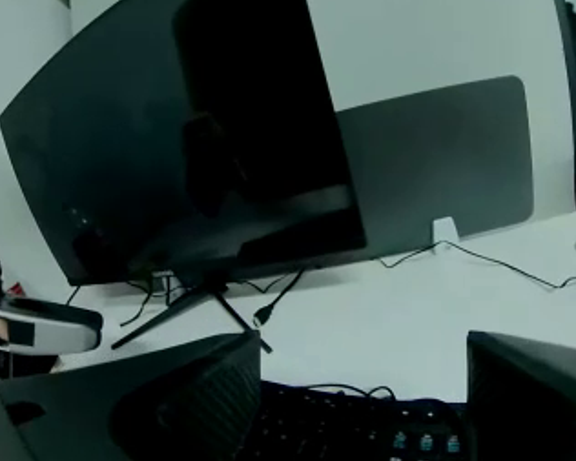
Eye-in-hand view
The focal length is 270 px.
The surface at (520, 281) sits 26.9 centimeters from the camera.
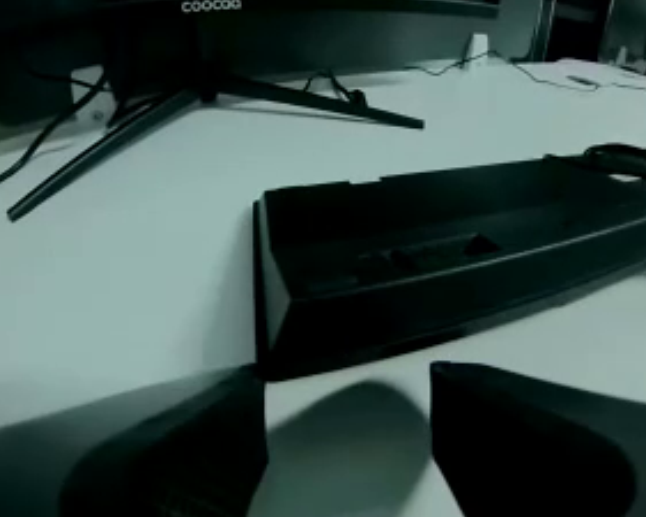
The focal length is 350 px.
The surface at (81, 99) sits 22.6 centimeters from the camera.
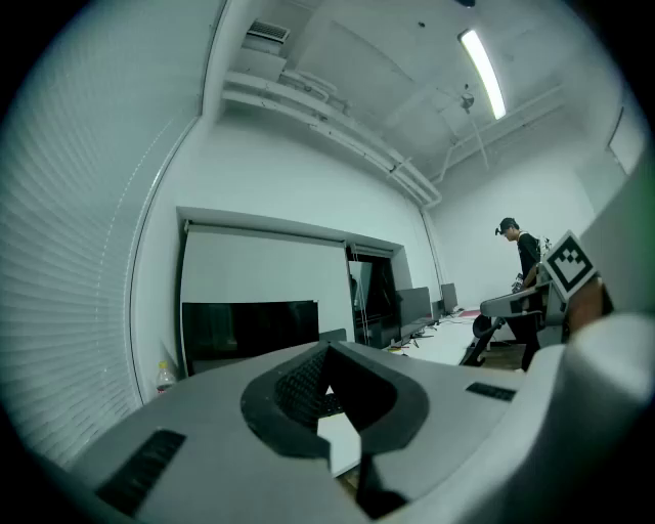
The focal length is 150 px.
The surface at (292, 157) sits 132.4 centimeters from the camera.
